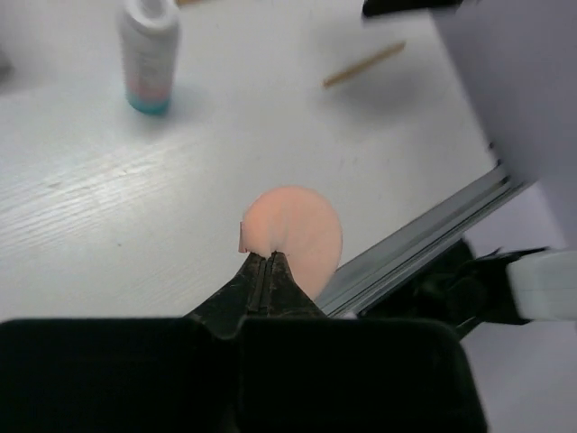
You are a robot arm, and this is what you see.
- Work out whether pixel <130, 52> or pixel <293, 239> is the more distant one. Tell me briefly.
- pixel <130, 52>
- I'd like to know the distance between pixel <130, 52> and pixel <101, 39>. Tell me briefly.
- I get 13.2 centimeters.
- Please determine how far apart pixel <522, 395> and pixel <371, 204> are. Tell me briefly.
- They're about 36.7 centimeters apart.
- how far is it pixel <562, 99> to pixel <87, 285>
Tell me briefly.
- They're about 63.1 centimeters apart.
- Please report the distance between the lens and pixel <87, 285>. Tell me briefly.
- The depth is 33.2 centimeters.
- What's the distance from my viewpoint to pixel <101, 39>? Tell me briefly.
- It's 36.8 centimeters away.
